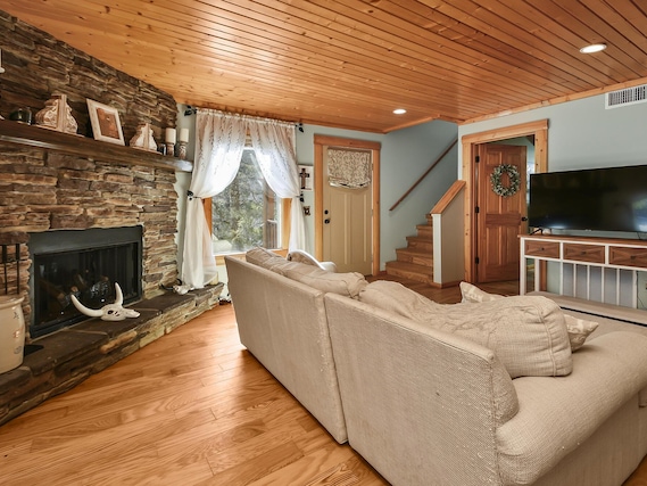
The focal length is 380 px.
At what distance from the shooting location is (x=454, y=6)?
2218mm

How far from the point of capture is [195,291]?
4.08 m

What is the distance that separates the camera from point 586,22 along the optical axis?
240cm

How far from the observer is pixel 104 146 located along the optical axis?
2.95 meters

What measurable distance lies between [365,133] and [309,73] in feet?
8.01

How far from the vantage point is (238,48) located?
9.30 ft

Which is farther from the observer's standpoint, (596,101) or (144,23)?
(596,101)

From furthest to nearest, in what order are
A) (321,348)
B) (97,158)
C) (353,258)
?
(353,258) > (97,158) > (321,348)

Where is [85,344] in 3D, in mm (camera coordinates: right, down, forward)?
(-1545, 659, 2548)

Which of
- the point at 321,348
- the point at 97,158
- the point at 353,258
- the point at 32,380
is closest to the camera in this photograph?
the point at 321,348

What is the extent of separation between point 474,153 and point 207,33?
3.80 m

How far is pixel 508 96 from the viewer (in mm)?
4018

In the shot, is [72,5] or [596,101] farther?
[596,101]

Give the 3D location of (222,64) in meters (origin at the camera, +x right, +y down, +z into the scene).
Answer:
(-0.82, -1.46, 3.16)

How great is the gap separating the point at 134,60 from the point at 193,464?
296 cm

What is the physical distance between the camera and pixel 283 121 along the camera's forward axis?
16.2ft

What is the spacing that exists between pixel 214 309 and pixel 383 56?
121 inches

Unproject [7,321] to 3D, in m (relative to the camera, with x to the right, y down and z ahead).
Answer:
(-1.74, 0.43, 2.17)

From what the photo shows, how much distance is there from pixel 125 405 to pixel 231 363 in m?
0.74

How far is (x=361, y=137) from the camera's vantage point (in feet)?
18.5

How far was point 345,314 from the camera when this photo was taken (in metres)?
1.49

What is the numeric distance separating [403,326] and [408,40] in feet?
7.39

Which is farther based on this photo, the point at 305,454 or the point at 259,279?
the point at 259,279
